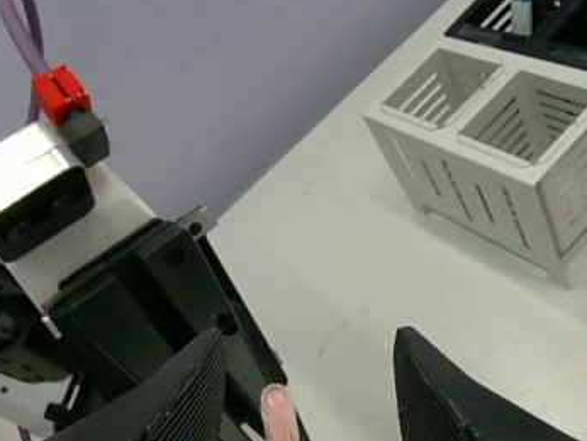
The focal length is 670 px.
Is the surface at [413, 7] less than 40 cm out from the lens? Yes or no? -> no
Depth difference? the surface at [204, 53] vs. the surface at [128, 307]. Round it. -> 53 cm farther.
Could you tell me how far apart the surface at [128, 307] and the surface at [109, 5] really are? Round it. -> 53 cm or so.
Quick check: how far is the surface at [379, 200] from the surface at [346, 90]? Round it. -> roughly 26 cm
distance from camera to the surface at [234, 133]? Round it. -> 84 cm from the camera.
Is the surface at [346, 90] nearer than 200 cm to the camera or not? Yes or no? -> yes
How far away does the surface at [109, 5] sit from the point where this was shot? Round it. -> The camera is 70 cm from the surface at [109, 5].
